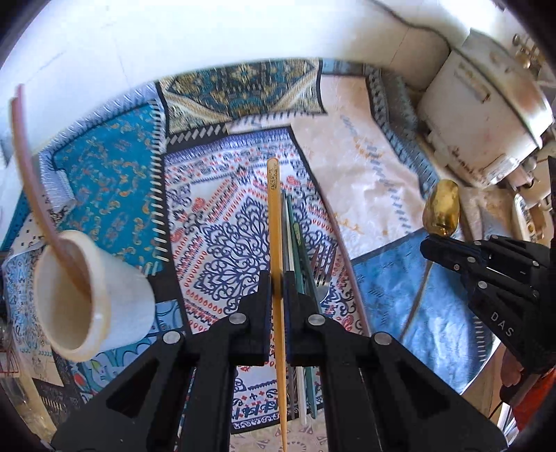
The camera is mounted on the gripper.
deeper of the spot at x=242, y=155 and the spot at x=256, y=369	spot at x=242, y=155
the spot at x=177, y=209 z-depth (centimeters)	21
shallower of the spot at x=199, y=215 and the spot at x=173, y=349	spot at x=173, y=349
depth order the spot at x=413, y=314 vs the spot at x=148, y=120 - farther	spot at x=148, y=120
3D dist the spot at x=148, y=120 to the spot at x=256, y=369 (centimeters)	35
3D distance between the spot at x=177, y=209 and the spot at x=242, y=155 (centimeters)	10
